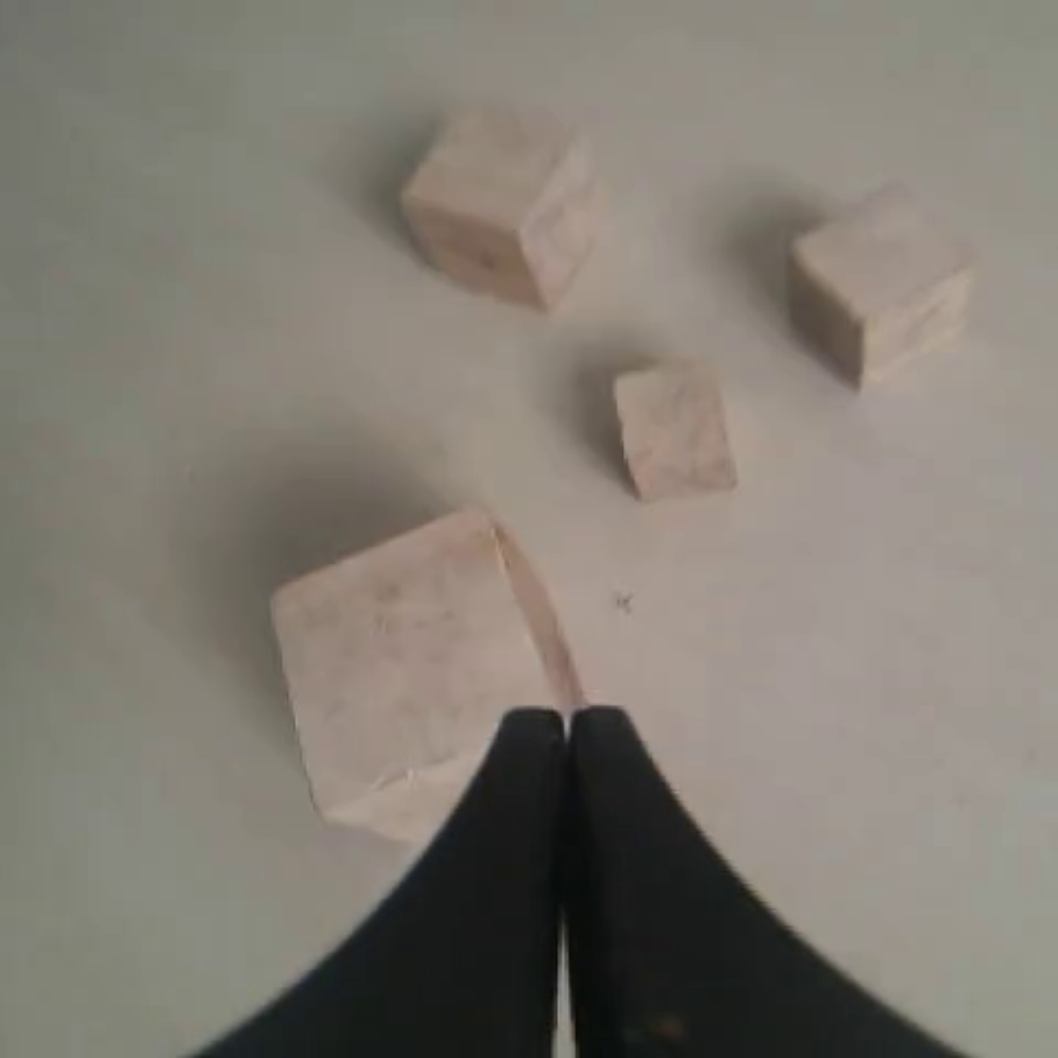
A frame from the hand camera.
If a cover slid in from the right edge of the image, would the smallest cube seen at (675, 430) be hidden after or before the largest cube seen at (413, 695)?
before
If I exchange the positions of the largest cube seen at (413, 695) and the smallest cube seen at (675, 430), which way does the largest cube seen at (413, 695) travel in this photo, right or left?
right
